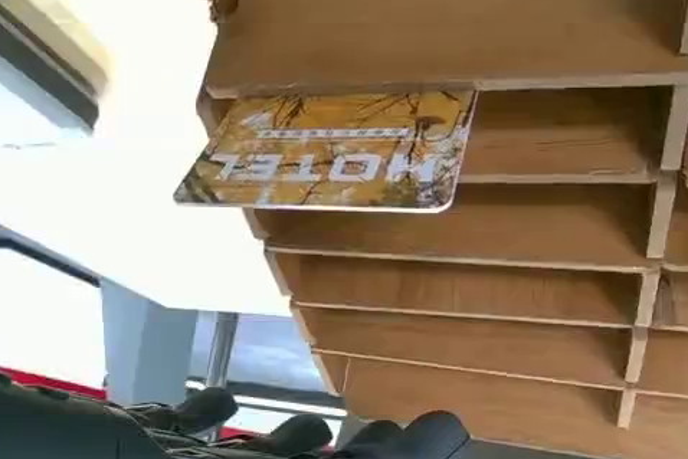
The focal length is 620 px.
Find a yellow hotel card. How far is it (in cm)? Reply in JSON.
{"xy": [330, 169], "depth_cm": 11.7}
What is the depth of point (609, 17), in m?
0.12
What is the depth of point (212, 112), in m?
0.15
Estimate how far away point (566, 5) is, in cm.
12.2
